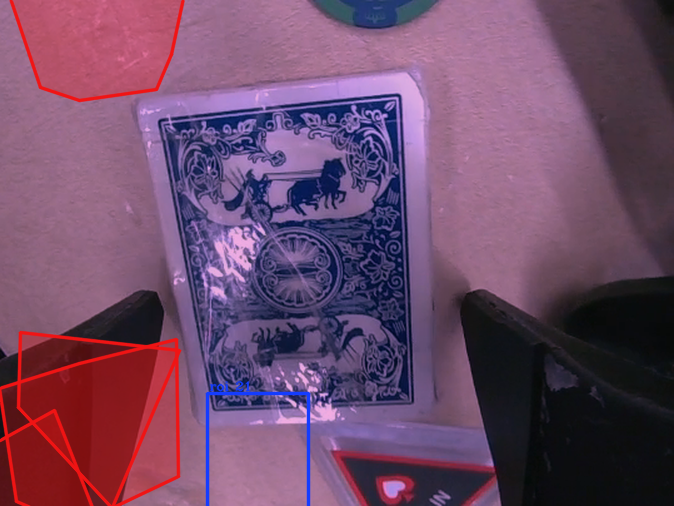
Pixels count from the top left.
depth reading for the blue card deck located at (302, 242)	131 millimeters.
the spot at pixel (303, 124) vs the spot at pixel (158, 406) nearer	The spot at pixel (303, 124).
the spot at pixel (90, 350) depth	100 millimeters.
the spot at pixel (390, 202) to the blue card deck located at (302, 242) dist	23 millimeters.
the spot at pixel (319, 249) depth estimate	132 millimeters.
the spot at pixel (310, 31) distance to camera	131 millimeters.
